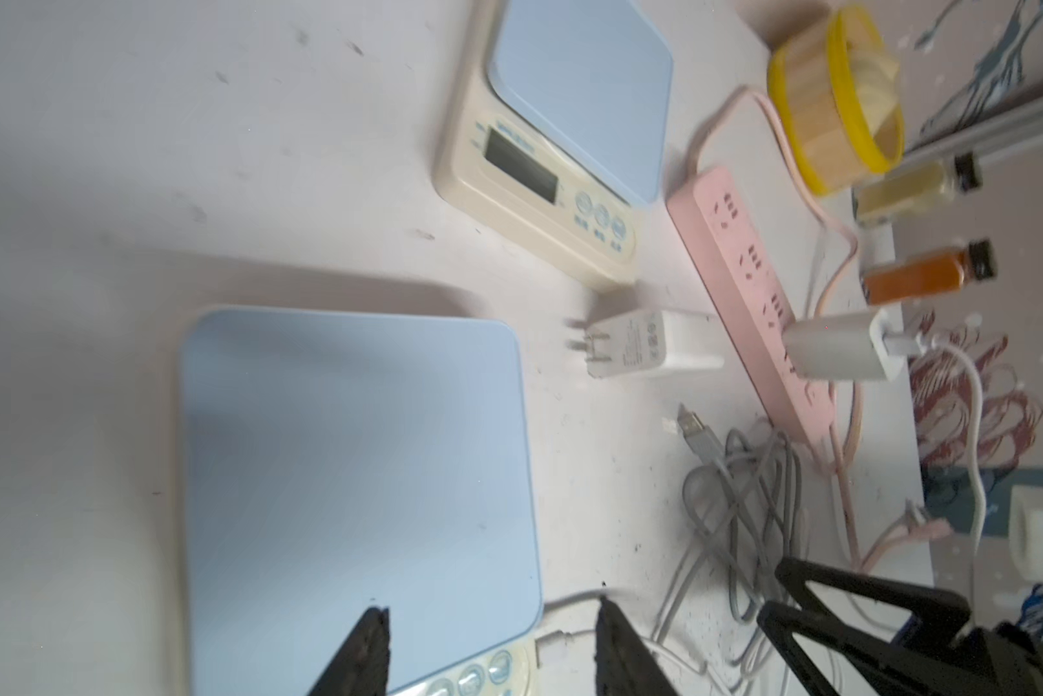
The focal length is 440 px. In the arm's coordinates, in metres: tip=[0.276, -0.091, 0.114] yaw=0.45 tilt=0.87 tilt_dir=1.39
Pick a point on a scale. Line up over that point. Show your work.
Scale: at (359, 499)
Spot straight below the gripper: (371, 571)
Offset right in the image: about -0.005 m
Offset up in the image: about 0.021 m
Image right, in the arm's axes = (cos(yaw), sin(yaw)) = (cos(0.45), sin(0.45)) = (0.900, 0.435)
Image up, in the arm's axes = (-sin(yaw), cos(yaw)) = (-0.435, 0.900)
Move = offset right * image right + offset up * image up = -0.005 * (0.900, 0.435) + 0.021 * (-0.435, 0.900) = (-0.014, 0.017) m
Target = tip + move = (0.276, -0.091) + (-0.014, 0.017) = (0.262, -0.074) m
Length of the move = sqrt((-0.014)^2 + 0.017^2) = 0.022 m
Lined up before moving (within 0.02 m)? 0.022 >= 0.02, so no
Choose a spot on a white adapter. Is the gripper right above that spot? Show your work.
White adapter: at (648, 343)
Spot straight below the gripper: (371, 571)
Offset right in the image: about 0.139 m
Offset up in the image: about 0.092 m
Image right, in the arm's axes = (cos(yaw), sin(yaw)) = (cos(0.45), sin(0.45)) = (0.900, 0.435)
Image up, in the arm's axes = (-sin(yaw), cos(yaw)) = (-0.435, 0.900)
Move = offset right * image right + offset up * image up = 0.139 * (0.900, 0.435) + 0.092 * (-0.435, 0.900) = (0.085, 0.143) m
Target = tip + move = (0.276, -0.091) + (0.085, 0.143) = (0.361, 0.052) m
Length of the move = sqrt(0.085^2 + 0.143^2) = 0.166 m
Lined up (within 0.02 m)? 0.166 >= 0.02, so no
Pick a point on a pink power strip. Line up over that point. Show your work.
Pink power strip: at (713, 222)
Spot straight below the gripper: (371, 571)
Offset right in the image: about 0.242 m
Offset up in the image: about 0.194 m
Image right, in the arm's axes = (cos(yaw), sin(yaw)) = (cos(0.45), sin(0.45)) = (0.900, 0.435)
Image up, in the arm's axes = (-sin(yaw), cos(yaw)) = (-0.435, 0.900)
Move = offset right * image right + offset up * image up = 0.242 * (0.900, 0.435) + 0.194 * (-0.435, 0.900) = (0.133, 0.280) m
Target = tip + move = (0.276, -0.091) + (0.133, 0.280) = (0.409, 0.189) m
Length of the move = sqrt(0.133^2 + 0.280^2) = 0.310 m
Lined up before moving (within 0.02 m)? 0.310 >= 0.02, so no
